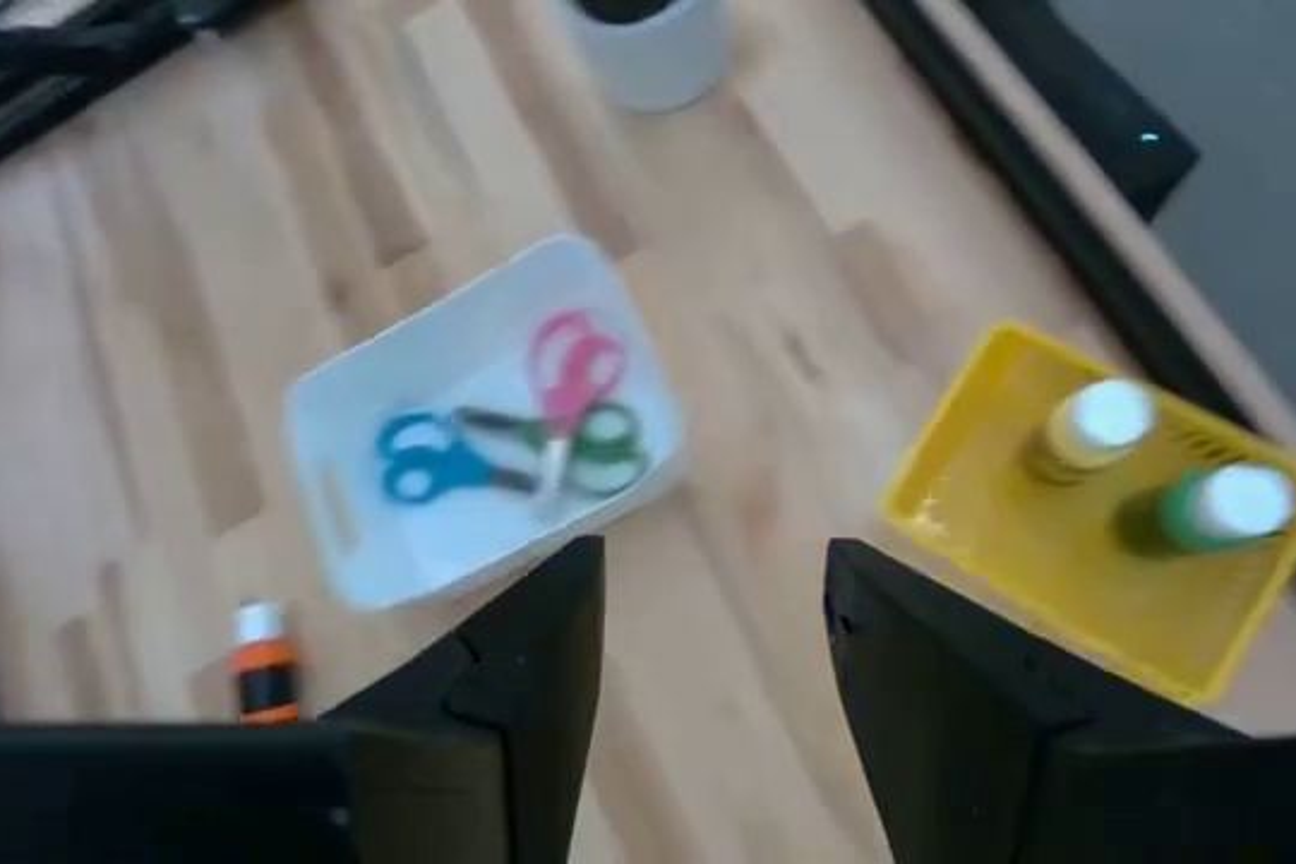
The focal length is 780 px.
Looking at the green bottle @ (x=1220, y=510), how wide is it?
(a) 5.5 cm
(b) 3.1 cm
b
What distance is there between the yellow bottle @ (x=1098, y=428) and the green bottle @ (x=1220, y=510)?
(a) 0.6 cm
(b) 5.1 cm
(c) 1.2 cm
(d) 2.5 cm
b
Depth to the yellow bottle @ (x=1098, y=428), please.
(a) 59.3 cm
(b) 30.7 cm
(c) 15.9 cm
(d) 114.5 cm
b
